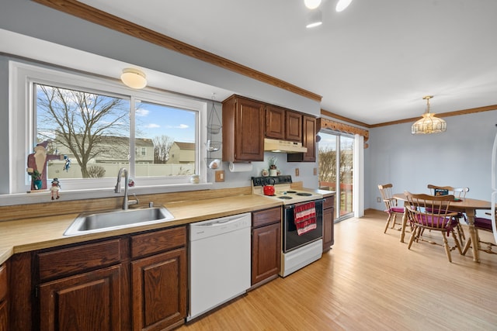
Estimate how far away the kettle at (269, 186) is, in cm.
239.1
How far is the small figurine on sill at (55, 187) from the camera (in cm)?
139.6
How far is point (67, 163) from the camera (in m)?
1.50
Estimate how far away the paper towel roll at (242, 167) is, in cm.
225.9
